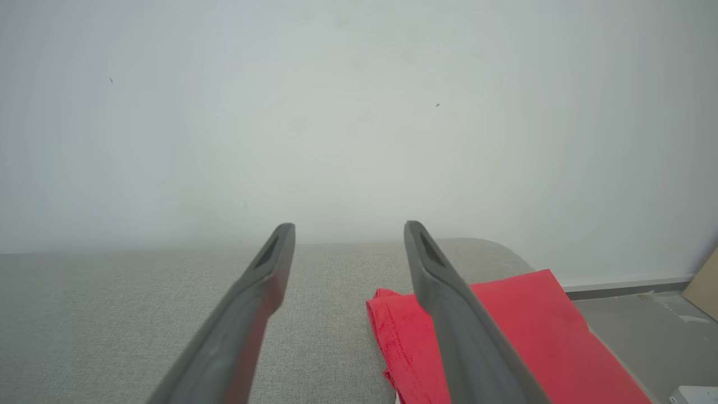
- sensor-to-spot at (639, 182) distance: 0.62 meters
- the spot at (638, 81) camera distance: 0.51 meters
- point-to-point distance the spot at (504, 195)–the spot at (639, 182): 0.34 meters
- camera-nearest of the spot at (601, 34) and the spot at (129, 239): the spot at (601, 34)
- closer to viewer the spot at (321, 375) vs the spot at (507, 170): the spot at (321, 375)
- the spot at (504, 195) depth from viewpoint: 0.60 meters
